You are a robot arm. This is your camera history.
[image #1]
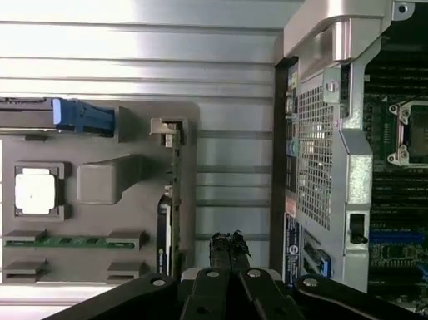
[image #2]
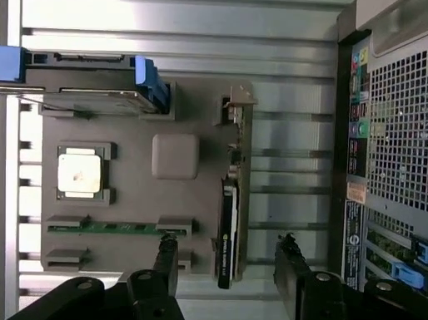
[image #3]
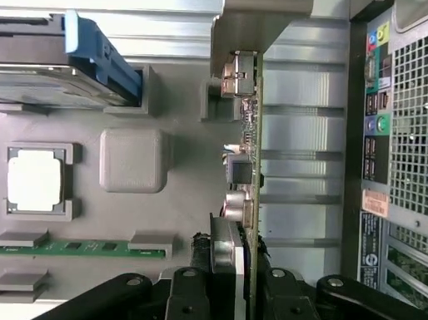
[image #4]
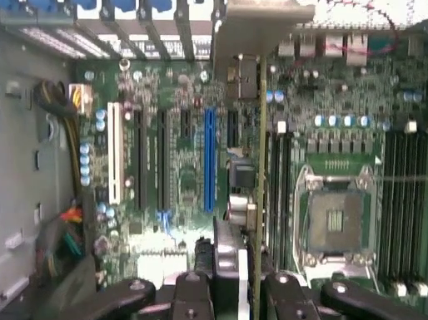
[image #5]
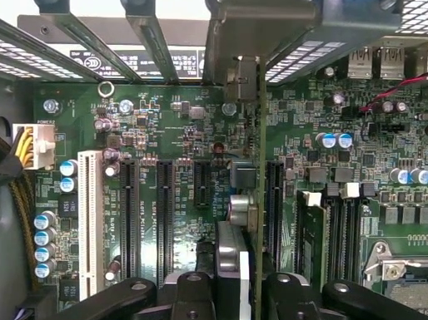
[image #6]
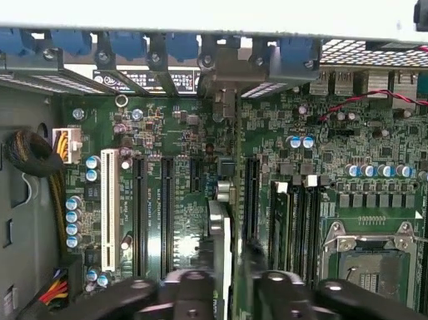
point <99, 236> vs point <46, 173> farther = point <99, 236>
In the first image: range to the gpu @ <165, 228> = 30.0 centimetres
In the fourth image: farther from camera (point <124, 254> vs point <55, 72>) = point <124, 254>
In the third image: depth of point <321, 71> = 29.1 centimetres
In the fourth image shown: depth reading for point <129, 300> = 9.2 centimetres
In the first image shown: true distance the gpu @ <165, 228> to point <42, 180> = 15.6 centimetres
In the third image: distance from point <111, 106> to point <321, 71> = 18.3 centimetres
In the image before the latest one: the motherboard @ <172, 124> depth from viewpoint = 18.6 centimetres
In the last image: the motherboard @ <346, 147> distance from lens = 24.7 centimetres
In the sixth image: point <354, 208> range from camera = 25.2 centimetres
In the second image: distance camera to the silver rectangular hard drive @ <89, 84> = 19.1 centimetres
